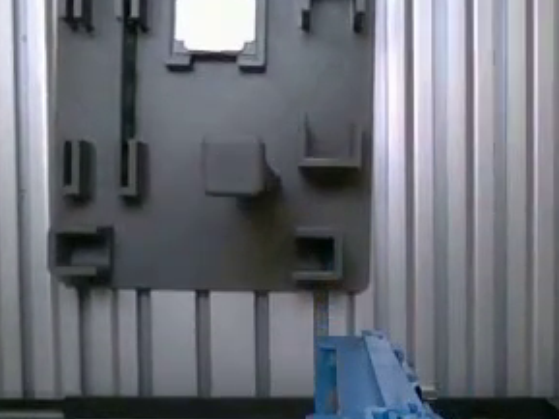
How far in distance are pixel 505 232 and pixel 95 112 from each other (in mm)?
281

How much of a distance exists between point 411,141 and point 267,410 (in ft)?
0.659

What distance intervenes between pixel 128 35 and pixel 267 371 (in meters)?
0.237

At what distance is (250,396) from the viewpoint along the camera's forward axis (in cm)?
49.2

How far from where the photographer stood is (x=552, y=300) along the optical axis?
0.503 metres

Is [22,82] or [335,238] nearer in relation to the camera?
[335,238]

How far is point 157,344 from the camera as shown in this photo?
50.7 centimetres

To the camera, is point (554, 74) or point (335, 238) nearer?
point (335, 238)

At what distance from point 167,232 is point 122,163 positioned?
0.052 meters

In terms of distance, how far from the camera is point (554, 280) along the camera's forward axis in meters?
0.504

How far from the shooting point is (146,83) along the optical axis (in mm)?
511

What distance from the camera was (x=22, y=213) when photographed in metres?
0.513

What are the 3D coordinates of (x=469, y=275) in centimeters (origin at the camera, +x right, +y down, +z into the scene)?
(12.7, 4.4, 50.6)

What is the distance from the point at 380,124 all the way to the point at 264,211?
0.320 ft

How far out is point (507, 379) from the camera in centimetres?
50.1

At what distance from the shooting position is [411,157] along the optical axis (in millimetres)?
514

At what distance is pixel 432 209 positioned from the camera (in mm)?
510

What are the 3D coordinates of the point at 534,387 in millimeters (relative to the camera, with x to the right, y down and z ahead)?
(172, 120, 500)

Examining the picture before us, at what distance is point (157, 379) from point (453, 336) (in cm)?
19.9

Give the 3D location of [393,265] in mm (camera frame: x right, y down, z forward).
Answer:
(76, 38, 508)
